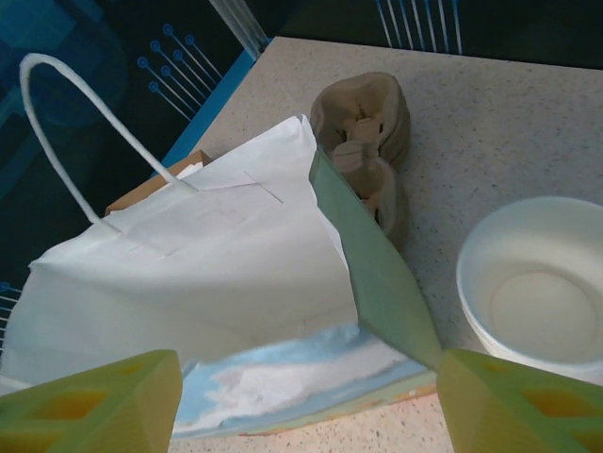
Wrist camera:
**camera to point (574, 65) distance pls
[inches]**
16.1

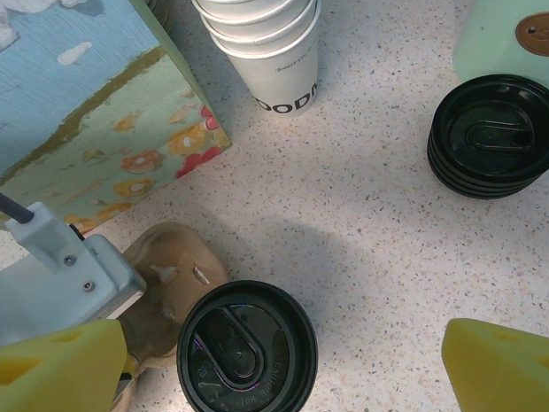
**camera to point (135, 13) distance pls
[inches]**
8.0

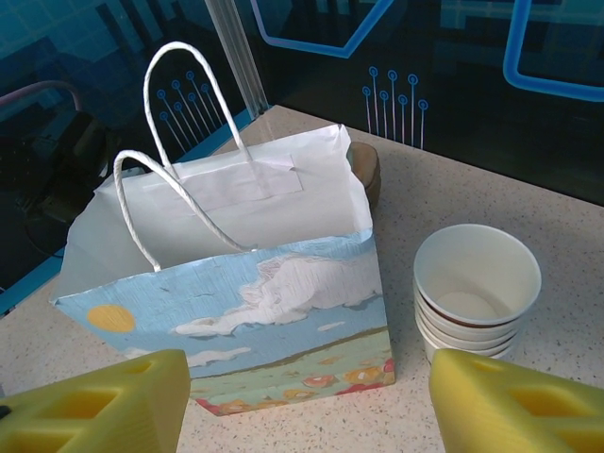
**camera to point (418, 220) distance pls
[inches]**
21.4

